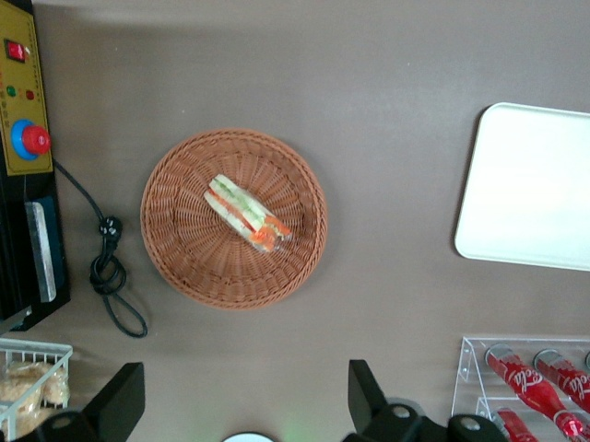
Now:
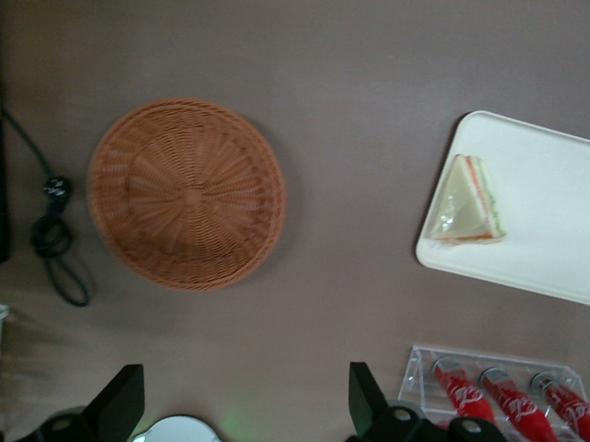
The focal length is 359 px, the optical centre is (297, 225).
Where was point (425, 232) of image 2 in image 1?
[461, 225]
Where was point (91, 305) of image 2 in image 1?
[149, 335]
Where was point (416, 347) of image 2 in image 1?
[466, 338]
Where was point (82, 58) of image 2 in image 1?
[122, 104]
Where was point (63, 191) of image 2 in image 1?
[114, 230]
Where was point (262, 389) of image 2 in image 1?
[321, 398]
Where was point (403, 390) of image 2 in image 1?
[459, 383]
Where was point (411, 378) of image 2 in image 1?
[466, 370]
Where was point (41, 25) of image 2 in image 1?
[83, 80]
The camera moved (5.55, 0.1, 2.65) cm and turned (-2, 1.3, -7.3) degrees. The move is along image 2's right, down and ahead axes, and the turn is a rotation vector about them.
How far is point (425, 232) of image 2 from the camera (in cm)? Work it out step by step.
In image 1: (461, 225)
Lens distortion: small
Without the rotation = (461, 225) rotated by (2, -1.3, 7.3) degrees = (451, 233)
Parallax in x = 451 - 425 = 26 px
Pixels from centre = 451 - 297 = 154 px
Depth = (focal length · move right - pixels from centre · move ahead) / parallax = (359 · 5.55 - 154 · 2.65) / 26 = (1992.45 - 408.1) / 26 = 1584.35 / 26 = 60.9 cm
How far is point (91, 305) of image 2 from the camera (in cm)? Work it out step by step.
In image 1: (149, 335)
Lens distortion: small
Without the rotation = (149, 335) rotated by (2, -1.3, 7.3) degrees = (129, 302)
Parallax in x = 129 - 91 = 38 px
Pixels from centre = 129 - 297 = -168 px
Depth = (focal length · move right - pixels from centre · move ahead) / parallax = (359 · 5.55 - (-168) · 2.65) / 38 = (1992.45 - (-445.2)) / 38 = 2437.65 / 38 = 64.1 cm
